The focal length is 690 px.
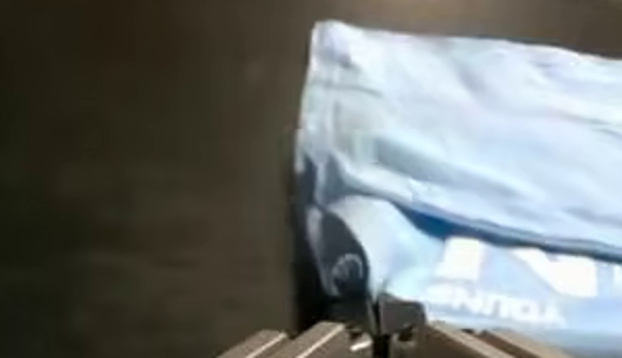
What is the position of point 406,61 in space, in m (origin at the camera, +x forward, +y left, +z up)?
(0.414, -0.059, 0.072)

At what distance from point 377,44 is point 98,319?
259 mm

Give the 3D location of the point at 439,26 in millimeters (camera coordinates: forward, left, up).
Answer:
(492, -95, 112)

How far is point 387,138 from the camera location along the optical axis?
0.32 meters

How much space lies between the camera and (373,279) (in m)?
0.25

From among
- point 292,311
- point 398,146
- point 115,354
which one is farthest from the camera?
point 398,146

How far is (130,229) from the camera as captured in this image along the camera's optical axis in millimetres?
265

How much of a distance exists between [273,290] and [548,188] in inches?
5.48

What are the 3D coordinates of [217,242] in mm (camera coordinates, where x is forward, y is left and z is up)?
(264, 35, -24)

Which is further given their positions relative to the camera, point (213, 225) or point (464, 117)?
point (464, 117)

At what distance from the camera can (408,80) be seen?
394 millimetres

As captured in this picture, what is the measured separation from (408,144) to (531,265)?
84mm

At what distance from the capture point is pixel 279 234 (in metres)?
0.27

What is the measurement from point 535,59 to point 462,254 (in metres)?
0.23

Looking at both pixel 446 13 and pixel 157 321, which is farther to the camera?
pixel 446 13

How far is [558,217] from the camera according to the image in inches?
11.19

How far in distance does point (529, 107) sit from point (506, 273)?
0.16 m

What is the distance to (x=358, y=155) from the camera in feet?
1.01

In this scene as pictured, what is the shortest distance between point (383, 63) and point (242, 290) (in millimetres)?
207

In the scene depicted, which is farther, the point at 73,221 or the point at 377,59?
the point at 377,59

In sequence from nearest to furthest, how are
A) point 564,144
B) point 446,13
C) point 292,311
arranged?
point 292,311, point 564,144, point 446,13

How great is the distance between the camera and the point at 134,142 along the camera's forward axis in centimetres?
31.7

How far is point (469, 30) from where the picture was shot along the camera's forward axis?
19.47 inches
